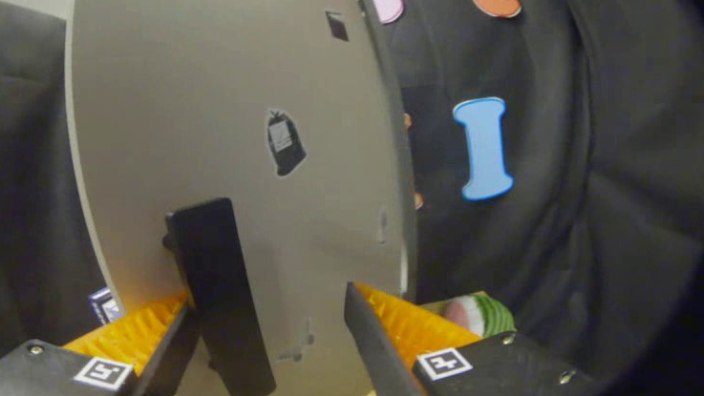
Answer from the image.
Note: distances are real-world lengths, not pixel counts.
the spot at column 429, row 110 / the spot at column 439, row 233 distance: 39.1 cm.
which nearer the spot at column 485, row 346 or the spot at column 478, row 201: The spot at column 485, row 346.
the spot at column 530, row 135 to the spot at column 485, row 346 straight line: 82.7 cm.
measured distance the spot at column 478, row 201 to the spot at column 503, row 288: 35.8 cm.
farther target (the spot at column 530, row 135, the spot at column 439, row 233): The spot at column 439, row 233.
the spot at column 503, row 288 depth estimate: 89.6 cm.
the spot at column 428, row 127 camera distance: 80.4 cm.
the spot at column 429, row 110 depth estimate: 78.9 cm.
